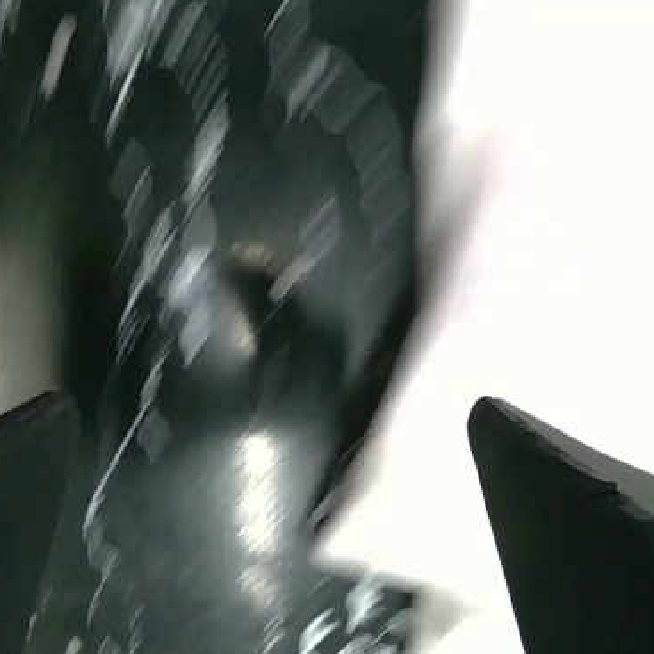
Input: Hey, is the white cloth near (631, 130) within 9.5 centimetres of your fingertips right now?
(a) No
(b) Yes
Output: a
